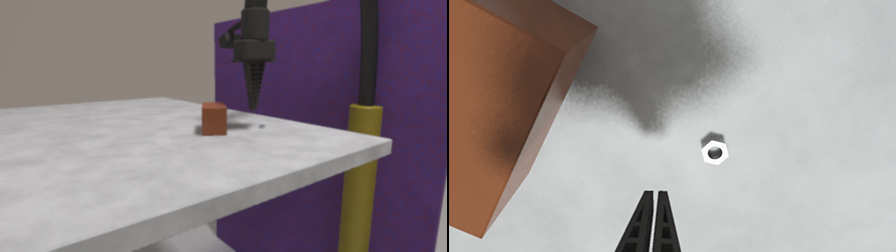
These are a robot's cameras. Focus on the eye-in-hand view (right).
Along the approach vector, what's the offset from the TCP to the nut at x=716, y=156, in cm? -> 4 cm
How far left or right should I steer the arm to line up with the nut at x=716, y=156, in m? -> 0.03 m to the right
